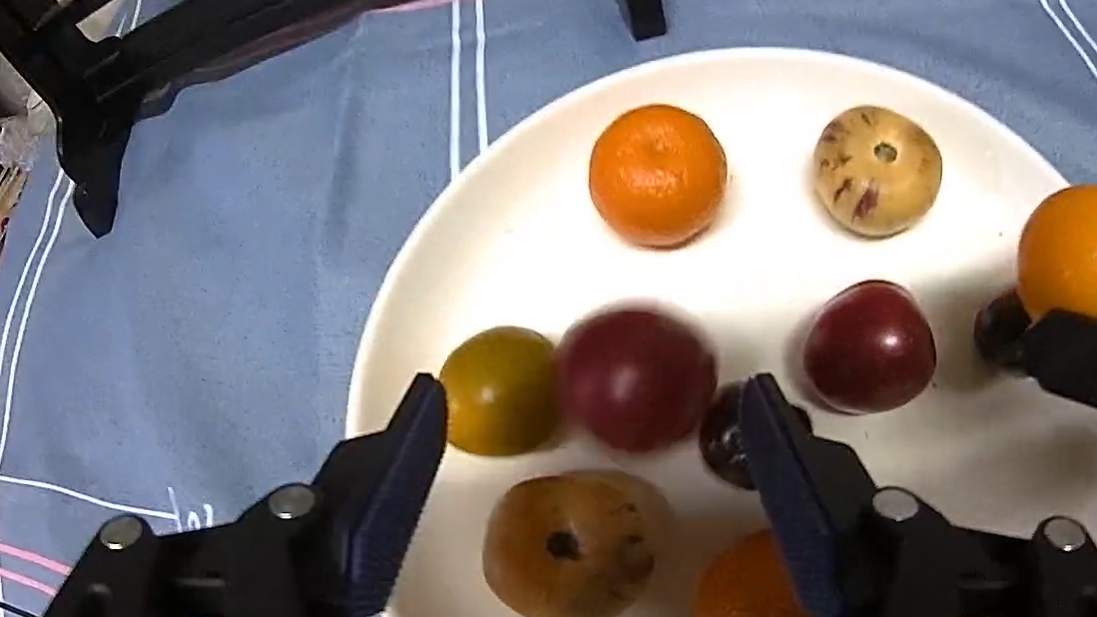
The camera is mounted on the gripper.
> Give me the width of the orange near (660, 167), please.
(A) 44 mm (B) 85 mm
(A)
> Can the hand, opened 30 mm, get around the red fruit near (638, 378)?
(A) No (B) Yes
(A)
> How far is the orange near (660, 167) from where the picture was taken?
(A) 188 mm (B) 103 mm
(A)
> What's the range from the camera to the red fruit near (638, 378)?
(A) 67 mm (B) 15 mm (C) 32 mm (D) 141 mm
(D)
